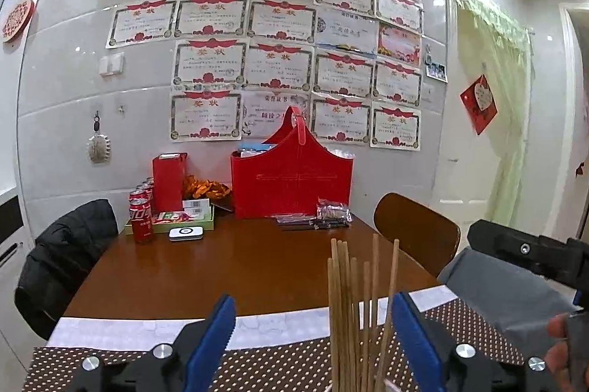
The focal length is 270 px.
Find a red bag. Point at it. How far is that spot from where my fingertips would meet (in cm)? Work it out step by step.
Where the fingertips would meet: pixel (312, 297), depth ≈ 13.1 cm
Red bag: pixel (293, 181), depth ≈ 87.3 cm
Ahead = object depth - fingertip depth = 87.3 - 13.1 = 74.2 cm
Right of the fingertips ≈ -6.4 cm
Down from the fingertips ≈ -18.7 cm
Straight-line distance = √(ahead² + right² + down²) = √(74.2² + (-6.4)² + (-18.7)²) = 76.8 cm
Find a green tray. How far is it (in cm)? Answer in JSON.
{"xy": [170, 222], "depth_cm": 72.5}
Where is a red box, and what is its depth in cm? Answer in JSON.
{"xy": [169, 181], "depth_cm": 79.9}
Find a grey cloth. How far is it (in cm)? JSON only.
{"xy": [507, 294], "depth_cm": 49.7}
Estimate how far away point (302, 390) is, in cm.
30.9
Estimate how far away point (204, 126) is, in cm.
89.5
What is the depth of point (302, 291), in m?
0.526
